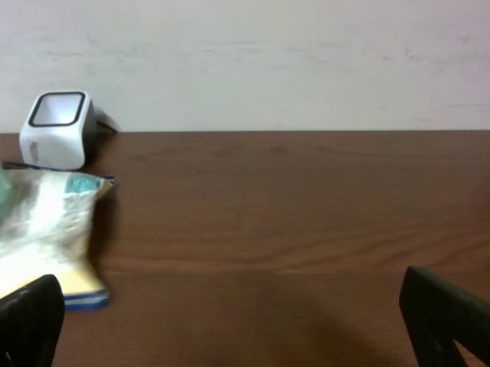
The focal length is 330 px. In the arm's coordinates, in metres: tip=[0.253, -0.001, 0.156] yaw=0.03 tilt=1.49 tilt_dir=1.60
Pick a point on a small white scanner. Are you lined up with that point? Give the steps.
Small white scanner: pixel (59, 128)
Where the gripper would land, going straight down: below the image
Error right in the image ≈ -0.236 m
Error up in the image ≈ 0.373 m
Image right, in the arm's axes = (cos(yaw), sin(yaw)) = (cos(0.03), sin(0.03)) = (1.000, 0.030)
Image up, in the arm's axes = (-sin(yaw), cos(yaw)) = (-0.030, 1.000)
Move = error right * image right + error up * image up = -0.236 * (1.000, 0.030) + 0.373 * (-0.030, 1.000) = (-0.247, 0.366) m
Target = tip + move = (0.253, -0.001) + (-0.247, 0.366) = (0.006, 0.365) m
Distance to move = sqrt((-0.247)^2 + 0.366^2) = 0.442 m
Lined up (within 0.02 m)? 0.442 >= 0.02, so no
